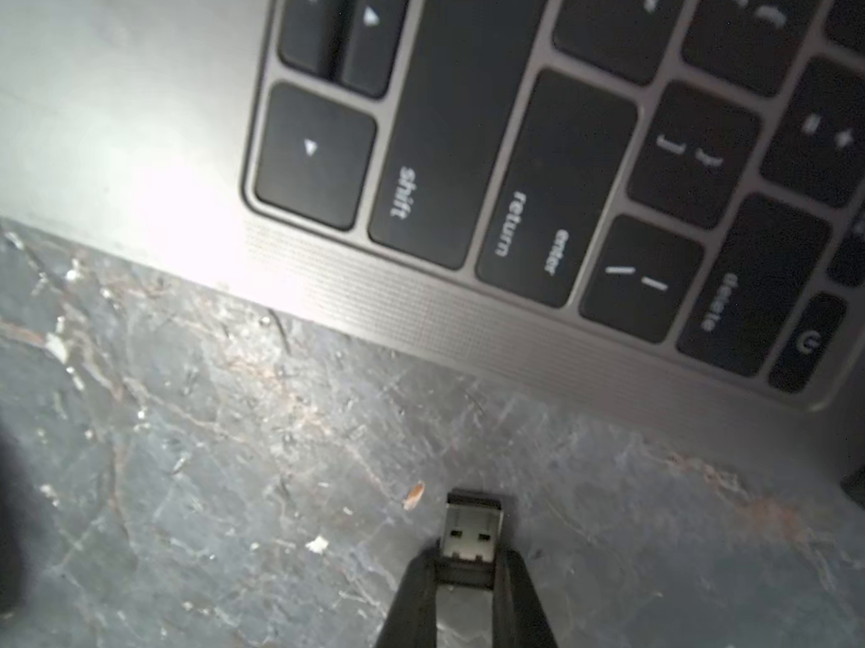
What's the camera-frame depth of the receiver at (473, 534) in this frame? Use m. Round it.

about 0.09 m

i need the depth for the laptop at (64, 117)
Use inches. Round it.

about 3 in

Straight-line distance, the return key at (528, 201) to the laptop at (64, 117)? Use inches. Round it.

about 3 in

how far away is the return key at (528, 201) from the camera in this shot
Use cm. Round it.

about 7 cm

